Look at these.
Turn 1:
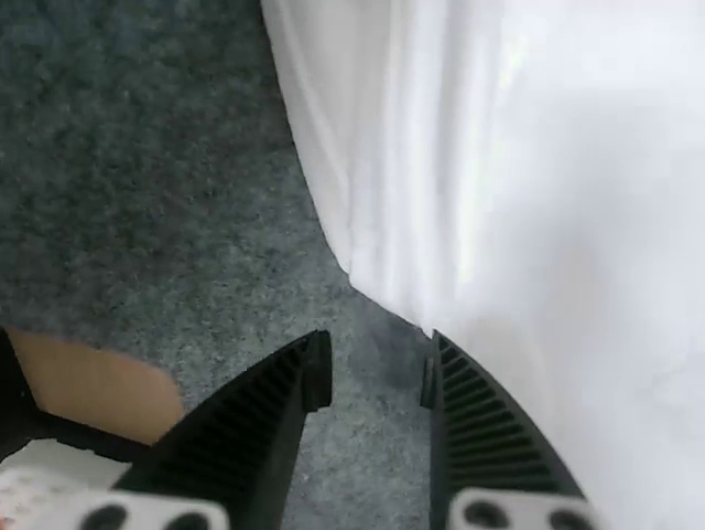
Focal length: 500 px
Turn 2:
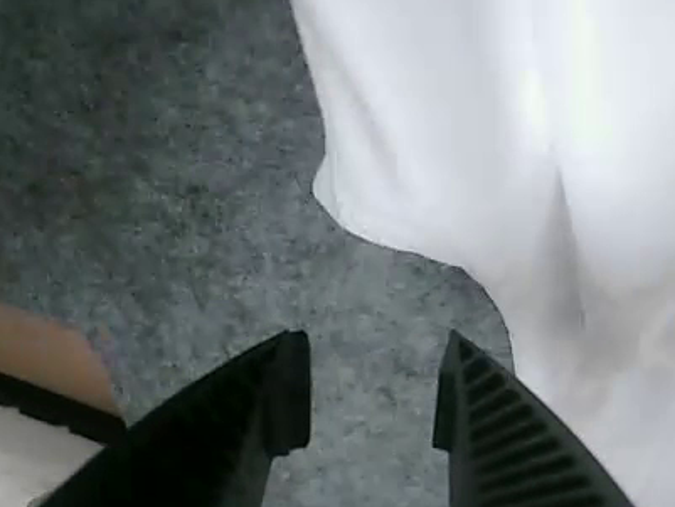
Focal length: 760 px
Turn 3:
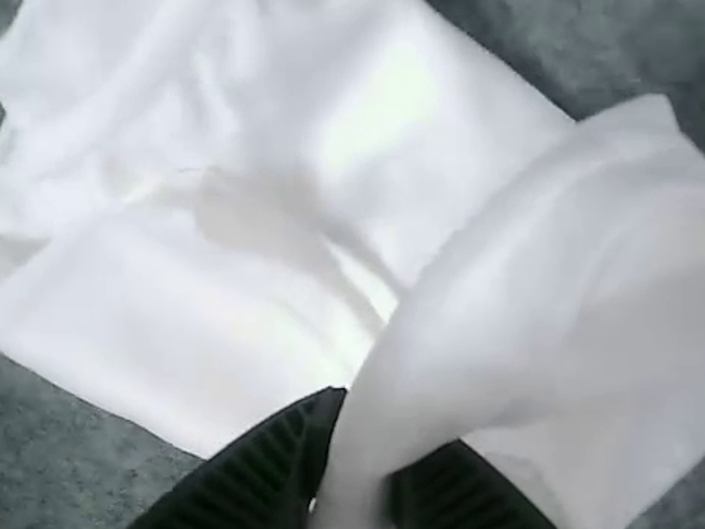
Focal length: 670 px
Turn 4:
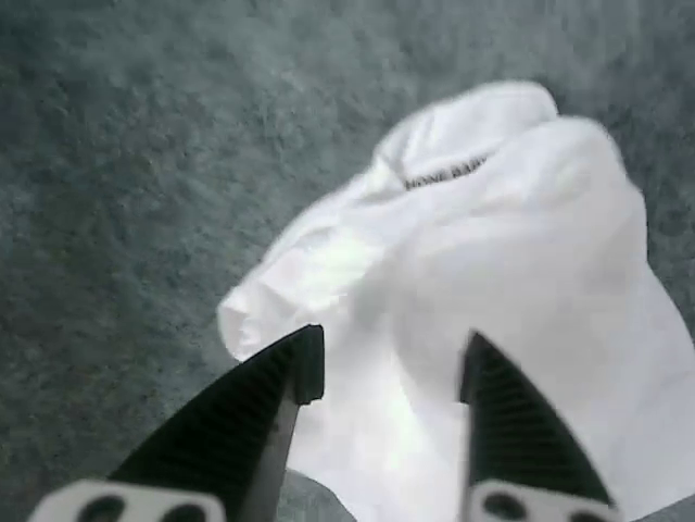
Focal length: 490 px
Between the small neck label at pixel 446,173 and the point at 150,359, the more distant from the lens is the point at 150,359.
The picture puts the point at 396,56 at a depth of 137 millimeters.
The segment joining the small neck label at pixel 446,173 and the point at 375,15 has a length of 47 millimeters.
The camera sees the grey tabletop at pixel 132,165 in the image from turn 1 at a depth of 150 millimeters.
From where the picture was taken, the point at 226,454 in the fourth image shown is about 86 millimeters away.
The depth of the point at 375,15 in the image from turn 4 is 132 millimeters.
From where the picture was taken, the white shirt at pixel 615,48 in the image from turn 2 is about 125 millimeters away.
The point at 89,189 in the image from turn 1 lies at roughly 151 millimeters from the camera.
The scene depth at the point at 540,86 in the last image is 140 millimeters.
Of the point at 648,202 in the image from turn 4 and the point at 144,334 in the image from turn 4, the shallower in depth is the point at 648,202 in the image from turn 4.
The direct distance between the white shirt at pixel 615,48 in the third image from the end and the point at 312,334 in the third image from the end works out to 94 millimeters.
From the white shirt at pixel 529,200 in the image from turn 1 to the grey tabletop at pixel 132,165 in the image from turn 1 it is 124 millimeters.
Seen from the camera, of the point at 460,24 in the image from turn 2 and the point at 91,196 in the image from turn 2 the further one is the point at 91,196 in the image from turn 2.
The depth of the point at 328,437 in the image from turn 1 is 193 millimeters.
